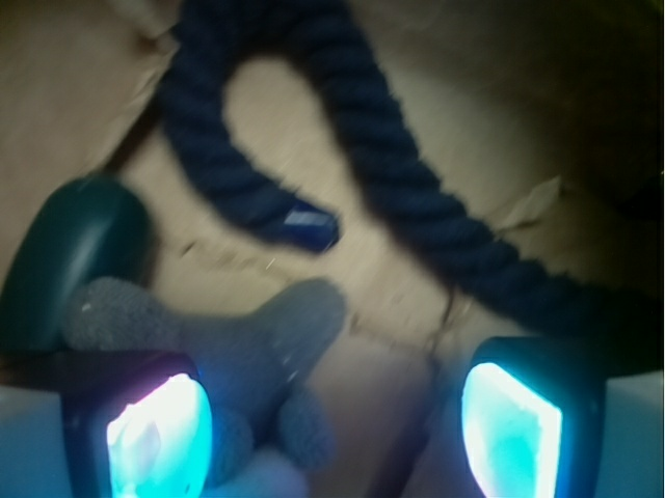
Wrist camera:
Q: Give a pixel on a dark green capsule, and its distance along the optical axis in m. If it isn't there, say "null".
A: column 73, row 259, 0.07 meters
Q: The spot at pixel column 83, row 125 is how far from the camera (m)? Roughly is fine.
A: 0.08 meters.
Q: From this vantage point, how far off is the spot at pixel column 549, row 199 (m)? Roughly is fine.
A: 0.09 meters.
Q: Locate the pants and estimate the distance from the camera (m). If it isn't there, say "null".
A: null
